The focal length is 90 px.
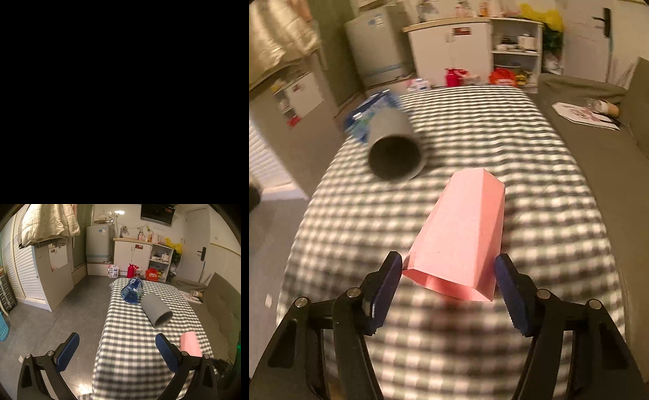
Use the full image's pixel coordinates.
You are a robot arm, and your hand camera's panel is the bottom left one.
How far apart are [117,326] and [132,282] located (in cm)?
17.4

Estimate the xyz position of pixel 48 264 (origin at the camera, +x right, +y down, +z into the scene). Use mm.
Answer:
(-766, -476, 753)

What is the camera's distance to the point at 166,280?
6.329ft

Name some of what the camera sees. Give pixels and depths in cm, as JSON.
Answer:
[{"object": "checked table", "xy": [135, 354], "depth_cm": 20.1}, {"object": "grey cup", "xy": [157, 309], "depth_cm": 24.2}, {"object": "red flask", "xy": [130, 271], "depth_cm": 147.1}, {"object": "blue patterned cup", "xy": [132, 292], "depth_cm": 32.0}]

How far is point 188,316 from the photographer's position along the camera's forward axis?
312 mm

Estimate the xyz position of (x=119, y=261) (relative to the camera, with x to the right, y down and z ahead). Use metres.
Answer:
(0.043, -0.915, 1.718)

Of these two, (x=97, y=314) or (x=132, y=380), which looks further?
(x=97, y=314)

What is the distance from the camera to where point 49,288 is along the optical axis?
855 millimetres

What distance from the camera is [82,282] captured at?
158.2cm

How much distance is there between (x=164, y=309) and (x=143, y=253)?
1.717 metres

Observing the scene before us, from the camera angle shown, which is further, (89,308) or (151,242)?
(151,242)

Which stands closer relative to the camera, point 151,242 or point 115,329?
point 115,329

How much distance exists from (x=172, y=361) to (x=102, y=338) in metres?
0.197

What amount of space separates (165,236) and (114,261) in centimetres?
138.7

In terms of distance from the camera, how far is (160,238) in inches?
53.92

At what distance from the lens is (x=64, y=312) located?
3.217 feet

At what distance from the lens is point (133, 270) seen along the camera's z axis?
145.4 centimetres

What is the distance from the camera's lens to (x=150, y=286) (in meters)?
0.483
